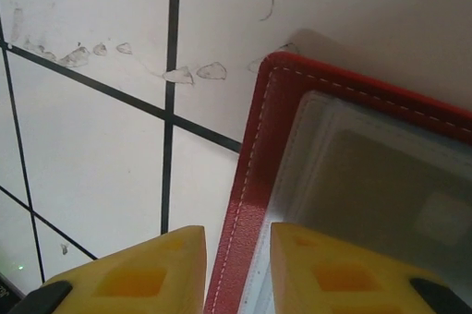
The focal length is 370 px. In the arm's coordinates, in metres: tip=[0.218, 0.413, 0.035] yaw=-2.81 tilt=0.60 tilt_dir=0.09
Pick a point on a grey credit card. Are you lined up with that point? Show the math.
Grey credit card: pixel (396, 198)
Going straight down, the gripper lands at: (262, 218)
Gap right in the image ≈ 0.033 m
Gap up in the image ≈ 0.018 m
Image right, in the arm's axes = (cos(yaw), sin(yaw)) = (cos(-2.81), sin(-2.81)) = (-0.946, -0.326)
Image up, in the arm's axes = (-sin(yaw), cos(yaw)) = (0.326, -0.946)
Move = gap right · image right + gap up · image up = 0.033 · (-0.946, -0.326) + 0.018 · (0.326, -0.946) = (-0.025, -0.028) m
Goal = tip + move = (0.218, 0.413) + (-0.025, -0.028) = (0.193, 0.385) m
Length of the move = √((-0.025)² + (-0.028)²) = 0.038 m
Lined up (within 0.02 m)? 0.038 ≥ 0.02, so no
